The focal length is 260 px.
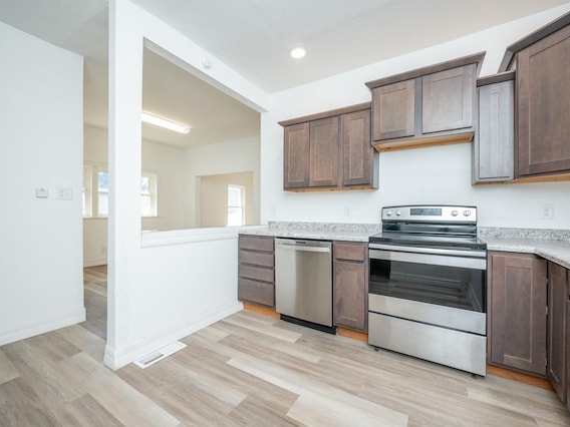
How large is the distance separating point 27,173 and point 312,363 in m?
3.07

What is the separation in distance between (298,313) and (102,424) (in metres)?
1.69

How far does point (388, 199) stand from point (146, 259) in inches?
95.6

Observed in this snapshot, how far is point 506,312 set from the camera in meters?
1.81

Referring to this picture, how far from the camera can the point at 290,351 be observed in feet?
7.12

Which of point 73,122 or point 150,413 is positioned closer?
point 150,413

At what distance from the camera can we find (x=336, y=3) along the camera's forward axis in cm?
206

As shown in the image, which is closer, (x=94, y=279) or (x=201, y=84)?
(x=201, y=84)

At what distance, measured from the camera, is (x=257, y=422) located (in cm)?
142

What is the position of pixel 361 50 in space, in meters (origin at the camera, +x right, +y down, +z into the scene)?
(0.78, -1.67, 2.68)

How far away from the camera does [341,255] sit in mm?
2396

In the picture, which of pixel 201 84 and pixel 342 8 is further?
pixel 201 84

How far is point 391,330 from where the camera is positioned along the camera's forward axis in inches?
84.7

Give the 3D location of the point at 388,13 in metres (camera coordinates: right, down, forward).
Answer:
(0.86, -1.67, 2.19)

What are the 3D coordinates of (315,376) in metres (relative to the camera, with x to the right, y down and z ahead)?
(0.21, 1.17, 1.85)

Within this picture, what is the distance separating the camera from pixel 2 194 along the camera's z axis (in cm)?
215

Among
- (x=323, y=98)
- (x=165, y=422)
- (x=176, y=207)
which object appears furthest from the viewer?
(x=176, y=207)

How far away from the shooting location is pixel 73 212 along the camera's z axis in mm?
2600

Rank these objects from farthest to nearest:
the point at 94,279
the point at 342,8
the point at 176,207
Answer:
the point at 176,207
the point at 94,279
the point at 342,8

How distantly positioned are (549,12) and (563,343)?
254cm

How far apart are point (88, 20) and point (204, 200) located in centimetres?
507

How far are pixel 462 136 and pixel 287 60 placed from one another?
189 cm

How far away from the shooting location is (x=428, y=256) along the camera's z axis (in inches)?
79.2
